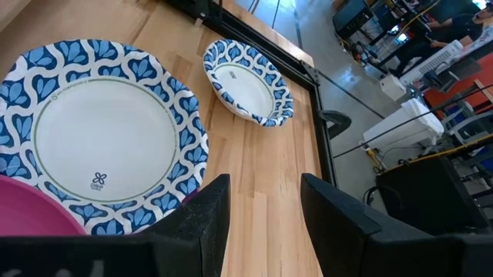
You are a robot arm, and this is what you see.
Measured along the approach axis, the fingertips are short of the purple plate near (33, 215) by 0.042 m.
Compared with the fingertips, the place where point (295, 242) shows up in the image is lower.
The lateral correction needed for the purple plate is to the left.
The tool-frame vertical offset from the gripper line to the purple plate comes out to 0.051 m down.
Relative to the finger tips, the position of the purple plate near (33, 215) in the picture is lower.
